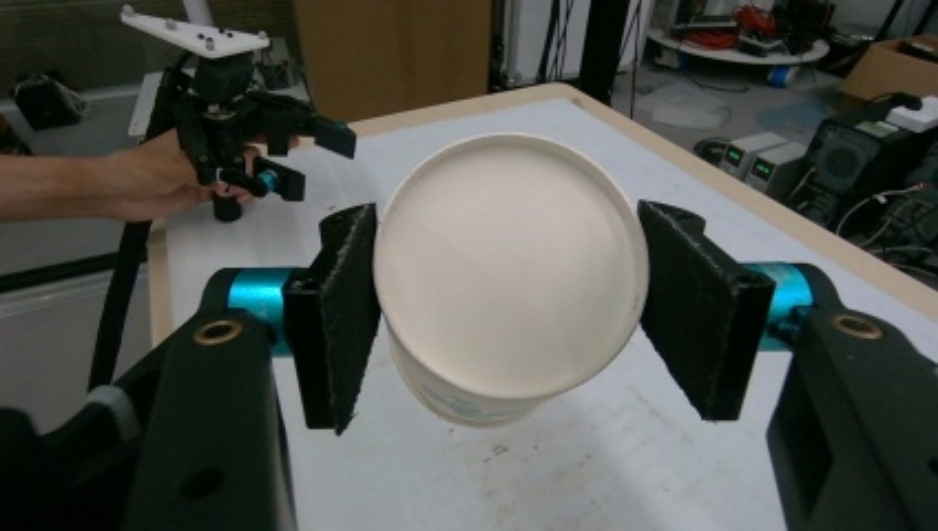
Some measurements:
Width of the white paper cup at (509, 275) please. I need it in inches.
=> ~2.2 in
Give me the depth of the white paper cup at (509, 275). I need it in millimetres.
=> ~97 mm
